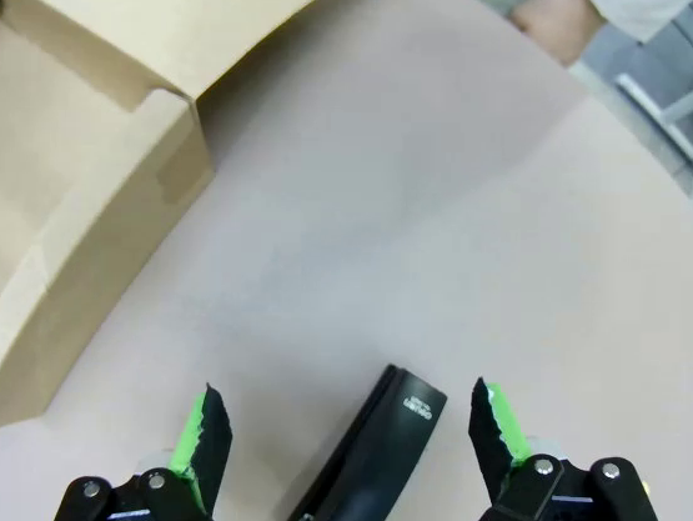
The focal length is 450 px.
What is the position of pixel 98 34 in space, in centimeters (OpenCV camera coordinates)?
(-11.4, -10.5, 17.1)

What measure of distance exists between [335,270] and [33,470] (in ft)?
0.740

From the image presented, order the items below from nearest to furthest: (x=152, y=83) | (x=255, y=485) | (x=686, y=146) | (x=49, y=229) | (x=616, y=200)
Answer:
(x=49, y=229)
(x=152, y=83)
(x=255, y=485)
(x=616, y=200)
(x=686, y=146)

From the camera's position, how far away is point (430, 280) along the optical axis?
26.7 centimetres

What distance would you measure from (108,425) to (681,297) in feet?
1.373

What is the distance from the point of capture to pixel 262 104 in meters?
0.269

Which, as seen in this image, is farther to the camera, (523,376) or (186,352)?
(523,376)

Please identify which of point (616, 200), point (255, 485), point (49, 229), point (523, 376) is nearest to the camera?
point (49, 229)

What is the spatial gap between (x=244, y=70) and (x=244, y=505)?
26.4cm

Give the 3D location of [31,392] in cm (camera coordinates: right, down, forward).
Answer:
(-16.2, 6.8, 18.9)

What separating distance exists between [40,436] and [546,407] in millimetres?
316

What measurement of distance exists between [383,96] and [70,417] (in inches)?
10.92

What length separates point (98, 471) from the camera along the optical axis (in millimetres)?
218

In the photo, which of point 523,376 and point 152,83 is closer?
point 152,83

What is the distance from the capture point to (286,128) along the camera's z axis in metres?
0.269

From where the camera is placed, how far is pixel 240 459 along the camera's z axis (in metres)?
0.233

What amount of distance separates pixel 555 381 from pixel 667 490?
0.539 ft

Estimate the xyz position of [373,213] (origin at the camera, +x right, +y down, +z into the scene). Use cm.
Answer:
(1.6, -2.8, 26.8)

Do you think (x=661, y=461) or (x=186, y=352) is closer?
(x=186, y=352)

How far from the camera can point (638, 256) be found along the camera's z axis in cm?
29.6

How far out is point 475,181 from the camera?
0.283 metres

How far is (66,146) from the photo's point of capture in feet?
0.803

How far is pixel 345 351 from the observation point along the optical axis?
252 mm
